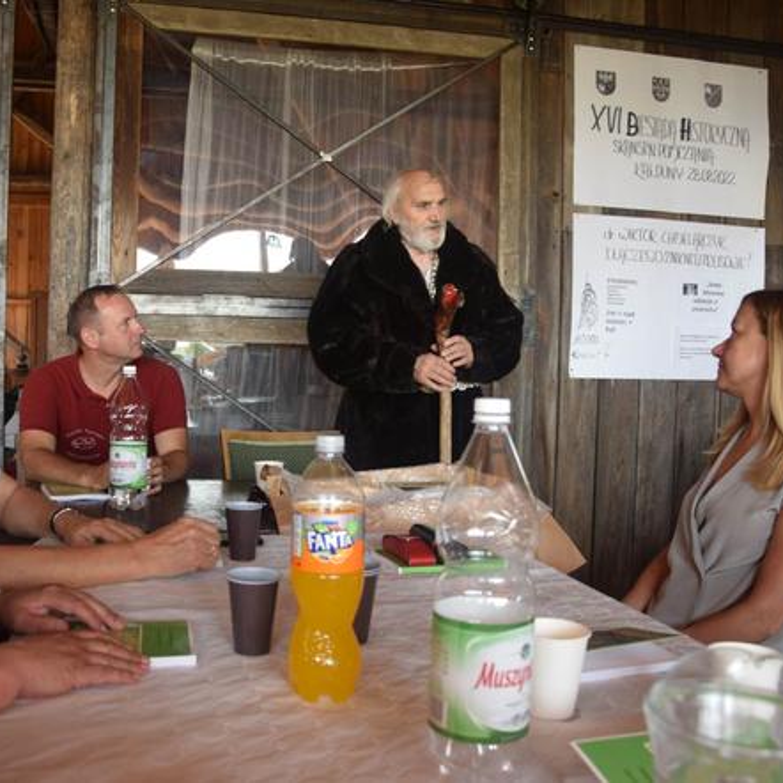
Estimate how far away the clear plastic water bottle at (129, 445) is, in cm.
208.6
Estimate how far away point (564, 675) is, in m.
0.97
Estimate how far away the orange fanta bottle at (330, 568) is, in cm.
106.6
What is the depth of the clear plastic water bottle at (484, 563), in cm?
82.5
